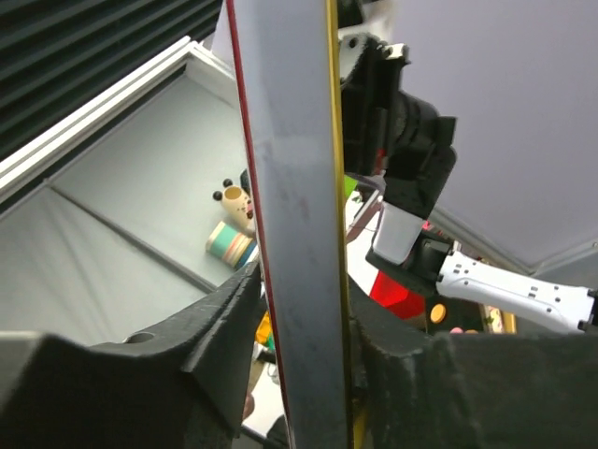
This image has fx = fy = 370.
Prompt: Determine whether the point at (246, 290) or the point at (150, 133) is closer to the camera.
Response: The point at (246, 290)

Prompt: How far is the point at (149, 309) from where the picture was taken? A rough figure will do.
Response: 2.8 m

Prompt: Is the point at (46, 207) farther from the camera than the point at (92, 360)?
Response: Yes

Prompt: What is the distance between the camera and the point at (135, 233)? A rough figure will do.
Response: 2.9 m

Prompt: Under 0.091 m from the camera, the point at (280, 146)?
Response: Yes

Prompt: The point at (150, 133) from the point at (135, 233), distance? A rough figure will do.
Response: 0.9 m

